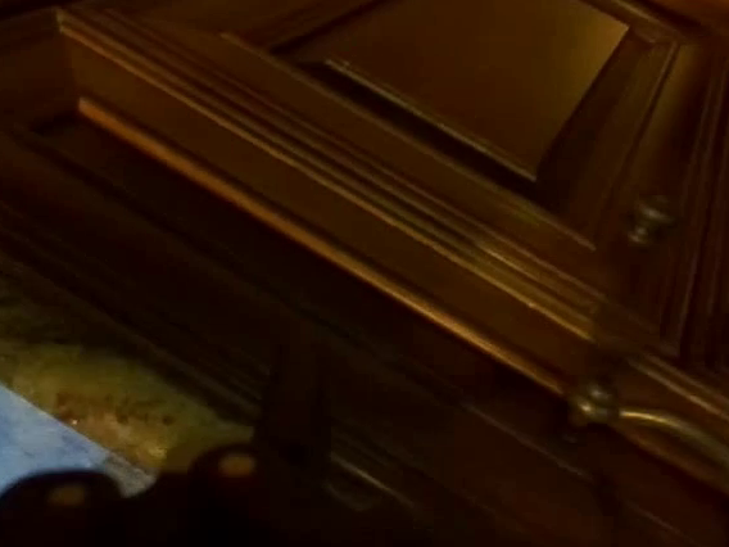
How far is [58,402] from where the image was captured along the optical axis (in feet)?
0.869

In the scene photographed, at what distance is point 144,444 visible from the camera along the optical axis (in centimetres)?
25.9

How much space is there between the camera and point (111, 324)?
0.276m

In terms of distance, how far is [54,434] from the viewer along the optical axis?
0.268 m

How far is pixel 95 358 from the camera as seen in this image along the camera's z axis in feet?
0.876

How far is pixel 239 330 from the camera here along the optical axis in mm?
294

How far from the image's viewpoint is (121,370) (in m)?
0.266

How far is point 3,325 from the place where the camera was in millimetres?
269

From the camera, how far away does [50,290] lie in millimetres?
278
